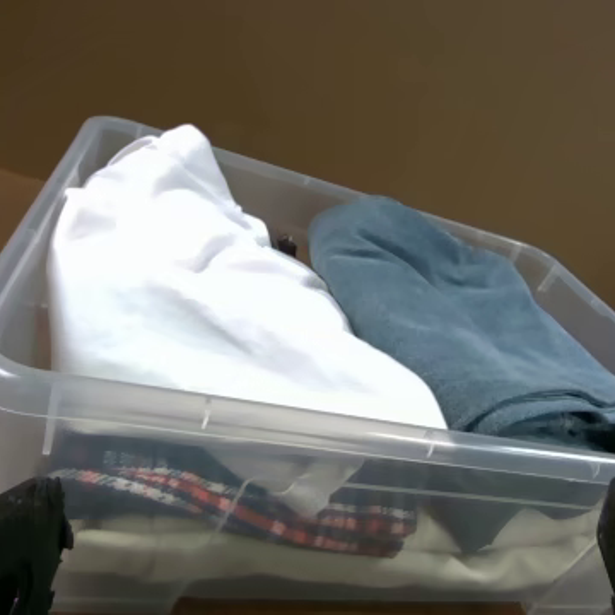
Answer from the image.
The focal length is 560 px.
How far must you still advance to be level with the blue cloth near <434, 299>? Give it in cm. Around 24.1cm to go.
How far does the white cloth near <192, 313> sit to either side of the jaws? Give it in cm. Something like 6.0cm left.
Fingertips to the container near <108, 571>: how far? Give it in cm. Distance is 16.7cm.
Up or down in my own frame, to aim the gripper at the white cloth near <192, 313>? You'd move down.
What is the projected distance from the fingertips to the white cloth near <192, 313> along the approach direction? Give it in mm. 133mm.
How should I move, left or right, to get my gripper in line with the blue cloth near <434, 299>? Pretty sure it's right.
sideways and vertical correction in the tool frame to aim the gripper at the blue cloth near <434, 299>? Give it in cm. Move 5.9cm right and 7.5cm down.
